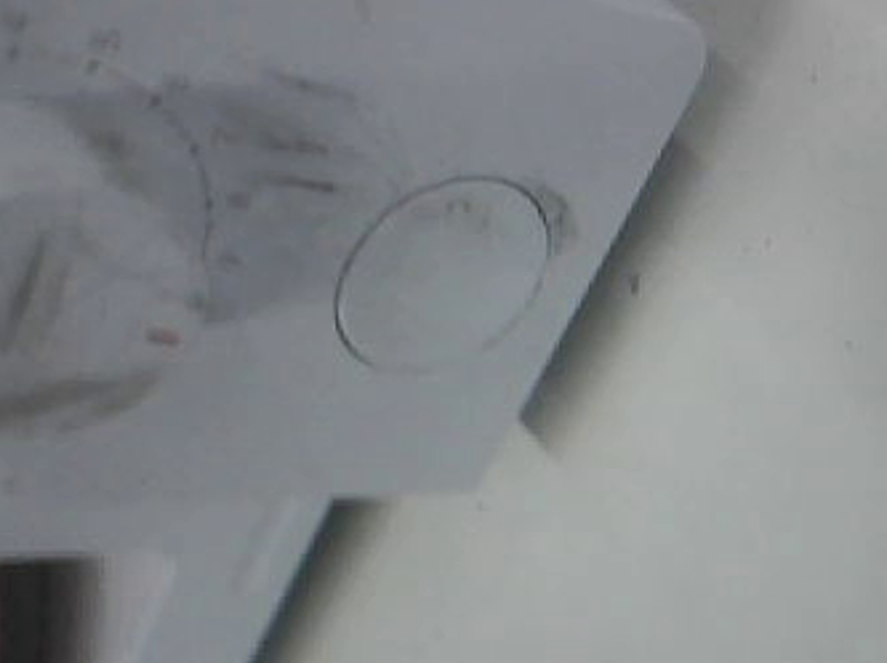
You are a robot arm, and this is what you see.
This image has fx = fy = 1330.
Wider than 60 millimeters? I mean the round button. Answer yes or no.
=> no
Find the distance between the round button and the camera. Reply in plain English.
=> Maybe 199 millimeters.
